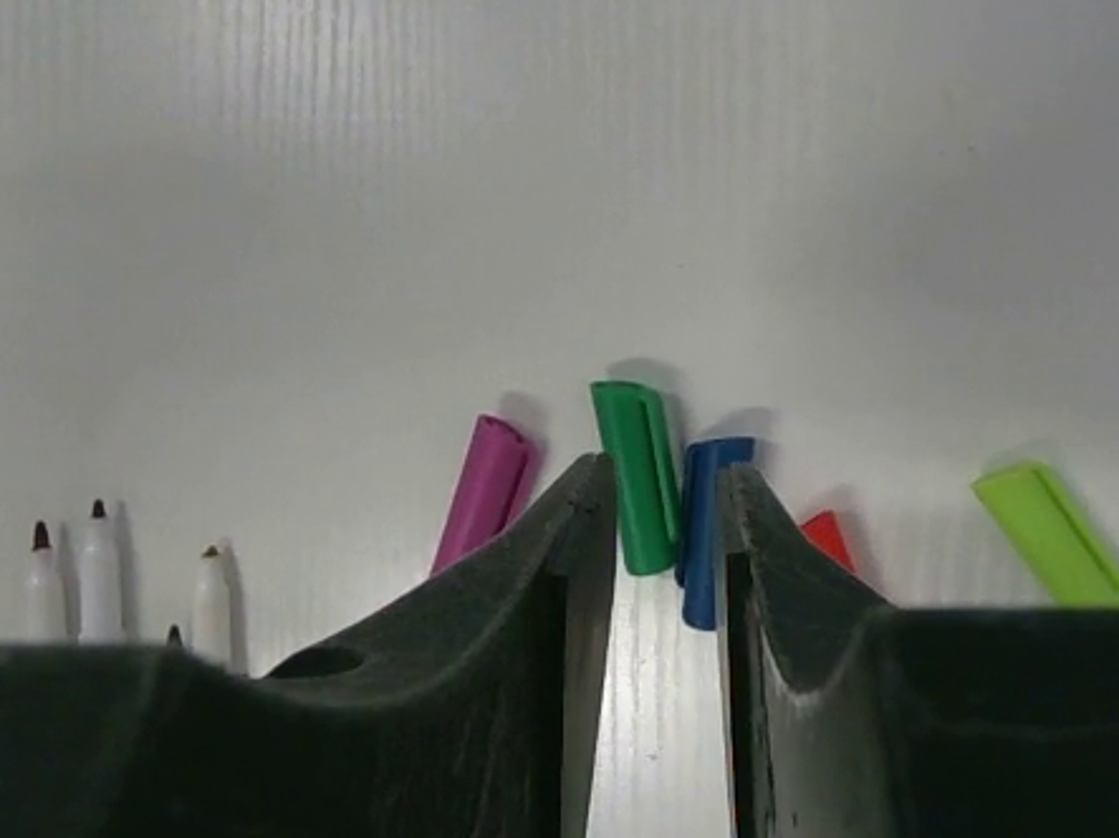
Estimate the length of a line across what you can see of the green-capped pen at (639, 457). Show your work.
Physical size: about 4.1 cm
Opposite edges: (624, 381), (662, 572)
Size in pixels = sqrt((662 - 624)^2 + (572 - 381)^2) = 195 px
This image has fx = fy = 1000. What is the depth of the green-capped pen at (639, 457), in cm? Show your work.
Depth = focal length * physical size / size in pixels = 1000 * 4.1 / 195 = 21.0 cm
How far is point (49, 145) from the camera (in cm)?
23.6
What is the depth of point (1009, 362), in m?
0.20
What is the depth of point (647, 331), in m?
0.21
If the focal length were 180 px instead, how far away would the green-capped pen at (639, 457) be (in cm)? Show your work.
Depth = focal length * physical size / size in pixels = 180 * 4.1 / 195 = 3.8 cm
